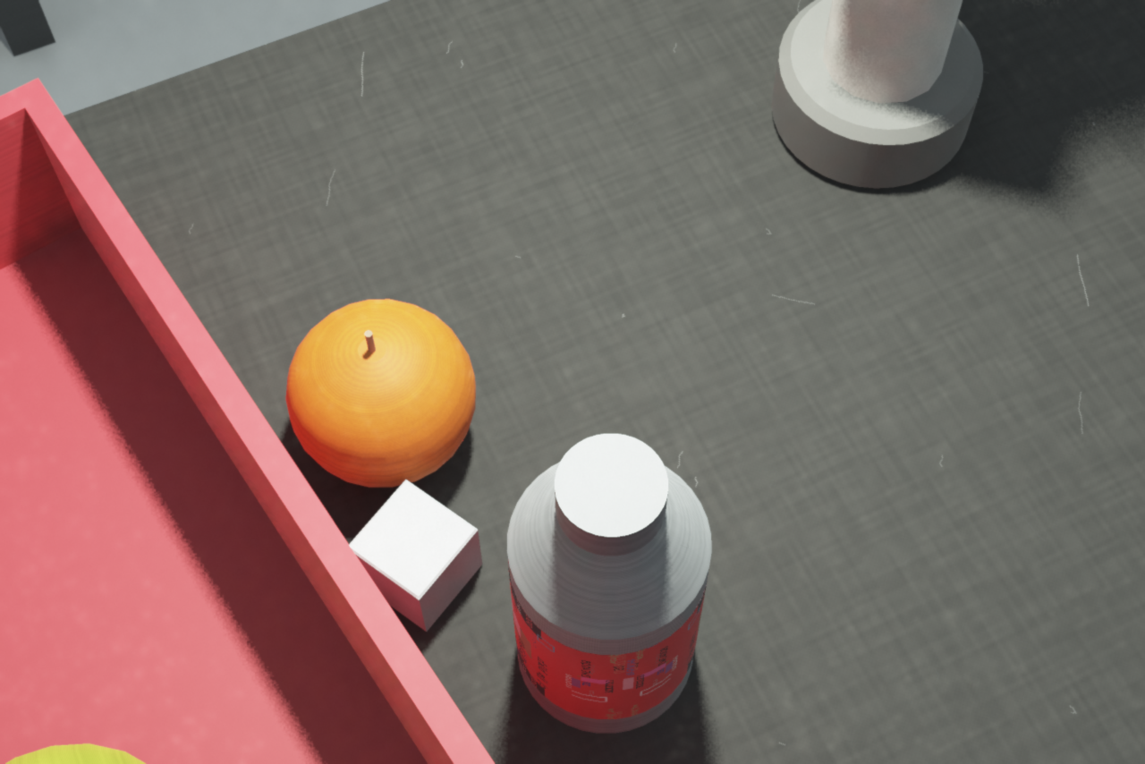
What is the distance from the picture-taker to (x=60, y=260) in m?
0.612

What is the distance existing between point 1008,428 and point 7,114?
1.190ft

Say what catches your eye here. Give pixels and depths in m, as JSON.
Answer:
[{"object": "bottle", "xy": [607, 584], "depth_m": 0.442}]

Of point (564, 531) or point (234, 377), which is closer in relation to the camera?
point (564, 531)

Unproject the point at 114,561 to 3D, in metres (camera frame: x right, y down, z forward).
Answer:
(-0.155, 0.061, 0.554)

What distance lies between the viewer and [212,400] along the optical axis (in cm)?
51.4

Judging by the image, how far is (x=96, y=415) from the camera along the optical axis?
0.581 meters

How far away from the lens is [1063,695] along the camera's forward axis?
533 millimetres

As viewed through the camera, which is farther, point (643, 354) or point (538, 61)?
point (538, 61)

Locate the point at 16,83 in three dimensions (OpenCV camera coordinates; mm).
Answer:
(-584, -313, 1721)

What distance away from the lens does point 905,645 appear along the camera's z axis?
541 millimetres

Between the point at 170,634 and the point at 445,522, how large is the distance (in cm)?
10.0

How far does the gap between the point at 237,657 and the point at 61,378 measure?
0.419ft

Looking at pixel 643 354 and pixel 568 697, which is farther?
pixel 643 354

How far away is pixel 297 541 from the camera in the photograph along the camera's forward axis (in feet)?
1.681

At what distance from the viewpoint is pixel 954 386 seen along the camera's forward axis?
1.930 ft

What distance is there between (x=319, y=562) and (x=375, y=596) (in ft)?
0.076

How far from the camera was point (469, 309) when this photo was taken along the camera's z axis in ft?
1.984
